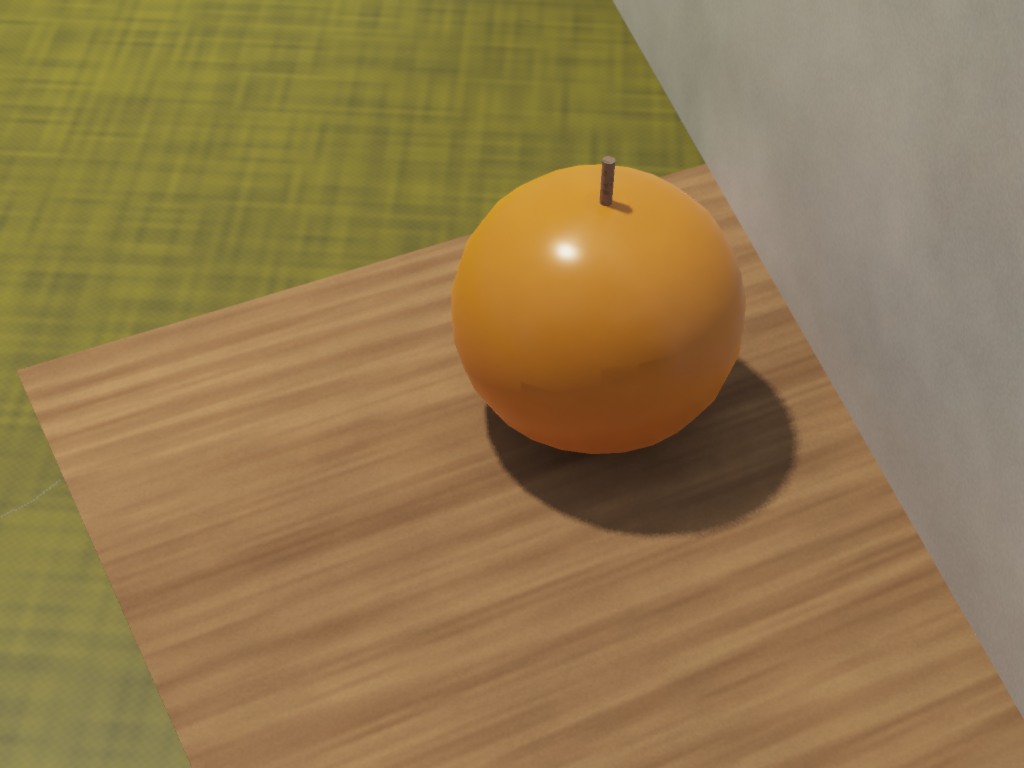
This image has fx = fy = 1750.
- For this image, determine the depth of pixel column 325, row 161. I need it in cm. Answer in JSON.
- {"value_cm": 44.2}
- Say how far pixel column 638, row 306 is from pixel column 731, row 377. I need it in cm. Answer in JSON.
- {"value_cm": 6.2}
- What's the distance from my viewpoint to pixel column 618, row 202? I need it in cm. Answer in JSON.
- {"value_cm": 34.1}
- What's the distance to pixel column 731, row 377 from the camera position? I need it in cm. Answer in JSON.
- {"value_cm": 38.7}
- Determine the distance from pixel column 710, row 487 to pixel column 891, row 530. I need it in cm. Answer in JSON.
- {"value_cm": 3.8}
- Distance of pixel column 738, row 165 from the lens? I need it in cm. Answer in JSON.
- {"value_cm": 42.2}
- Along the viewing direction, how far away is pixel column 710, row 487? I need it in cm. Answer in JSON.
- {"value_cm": 36.3}
